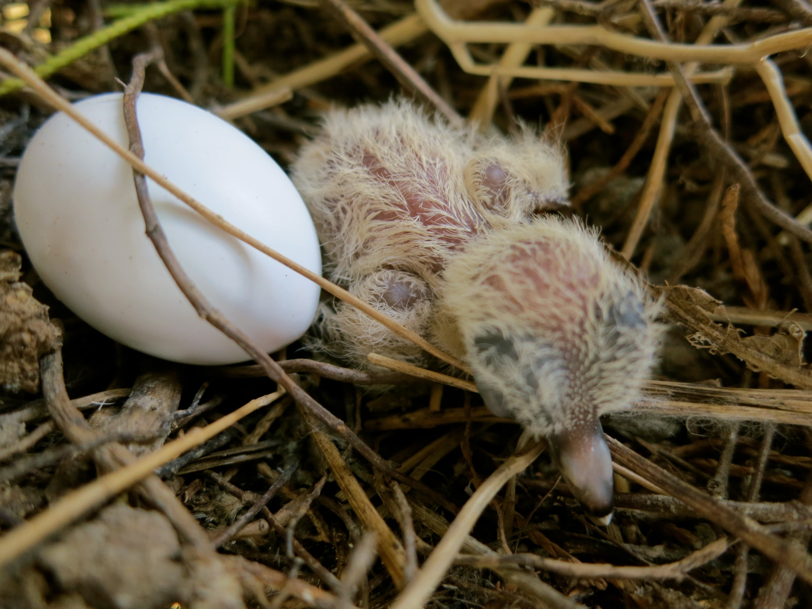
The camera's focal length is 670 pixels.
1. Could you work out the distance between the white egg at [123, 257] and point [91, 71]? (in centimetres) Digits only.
3.3
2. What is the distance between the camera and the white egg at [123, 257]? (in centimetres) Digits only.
5.5
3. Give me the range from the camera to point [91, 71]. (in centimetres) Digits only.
7.6
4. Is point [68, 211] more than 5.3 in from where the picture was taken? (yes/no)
no
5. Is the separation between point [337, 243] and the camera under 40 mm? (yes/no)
no
